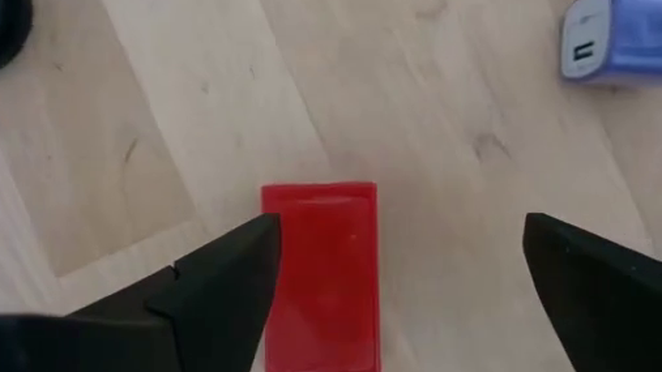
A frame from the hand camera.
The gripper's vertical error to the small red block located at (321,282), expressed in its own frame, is 2.0 centimetres down.
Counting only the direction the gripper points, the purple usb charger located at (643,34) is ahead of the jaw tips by 2.8 centimetres.
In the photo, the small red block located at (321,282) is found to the left of the gripper.
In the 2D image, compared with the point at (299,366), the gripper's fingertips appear higher.
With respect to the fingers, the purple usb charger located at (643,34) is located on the right.
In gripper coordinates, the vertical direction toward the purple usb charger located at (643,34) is up.
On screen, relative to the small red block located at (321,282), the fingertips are higher.
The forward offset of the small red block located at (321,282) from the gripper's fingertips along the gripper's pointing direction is 0.6 centimetres.
